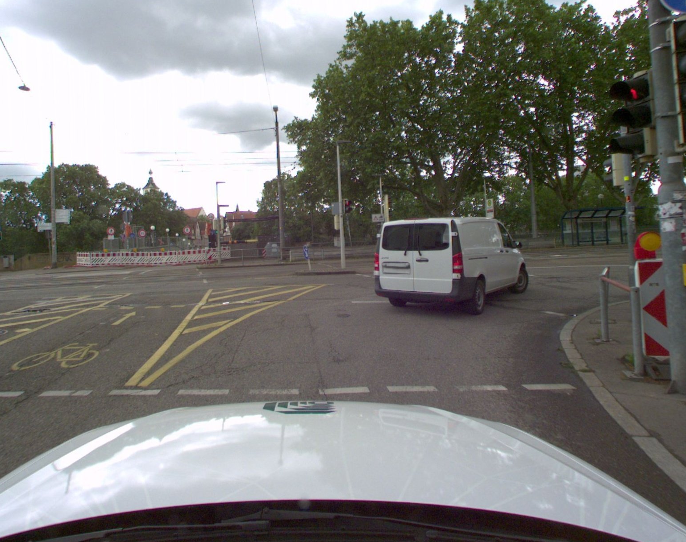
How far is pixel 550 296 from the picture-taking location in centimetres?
1100

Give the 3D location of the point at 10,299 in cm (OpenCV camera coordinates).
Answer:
(-1045, 91, 1252)

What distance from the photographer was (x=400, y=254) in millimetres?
8387

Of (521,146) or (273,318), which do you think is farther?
(521,146)

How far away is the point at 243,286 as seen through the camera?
13.6 m

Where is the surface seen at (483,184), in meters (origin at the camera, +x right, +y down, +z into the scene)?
(11.00, -7.00, 35.88)

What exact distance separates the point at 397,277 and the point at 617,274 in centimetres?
979

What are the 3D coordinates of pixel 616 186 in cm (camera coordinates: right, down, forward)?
(2312, -731, 3977)

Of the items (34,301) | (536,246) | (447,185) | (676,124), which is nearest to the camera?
(676,124)

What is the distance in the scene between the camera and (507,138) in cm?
3853

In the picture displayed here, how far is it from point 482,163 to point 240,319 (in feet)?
105

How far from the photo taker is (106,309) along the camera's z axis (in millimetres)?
9535

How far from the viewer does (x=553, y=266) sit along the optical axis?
1736 centimetres

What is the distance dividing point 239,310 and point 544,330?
573 cm

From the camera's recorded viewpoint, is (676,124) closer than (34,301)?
Yes

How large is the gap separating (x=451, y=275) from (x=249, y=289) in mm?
6814

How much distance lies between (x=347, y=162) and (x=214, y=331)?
22.6 meters

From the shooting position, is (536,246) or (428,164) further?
(428,164)

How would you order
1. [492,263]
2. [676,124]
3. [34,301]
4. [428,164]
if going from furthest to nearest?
[428,164] → [34,301] → [492,263] → [676,124]

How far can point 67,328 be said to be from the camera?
7.46 meters

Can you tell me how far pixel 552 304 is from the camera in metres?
9.94

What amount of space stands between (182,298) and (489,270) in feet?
24.7

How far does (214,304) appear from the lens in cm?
1010
